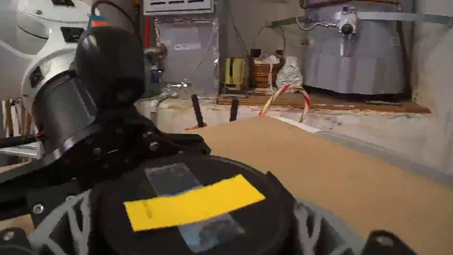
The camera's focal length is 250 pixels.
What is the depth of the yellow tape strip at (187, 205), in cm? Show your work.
Actual size ≈ 4.9 cm
Edges: (129, 220), (256, 189)
Size in the image = √((256 − 129)² + (220 − 189)²) = 131 px
Depth = focal length × actual size ÷ size in the image = 250 × 4.9 ÷ 131 = 9.4 cm
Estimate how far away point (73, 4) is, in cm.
21.8
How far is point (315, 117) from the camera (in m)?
1.230
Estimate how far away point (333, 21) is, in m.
1.239
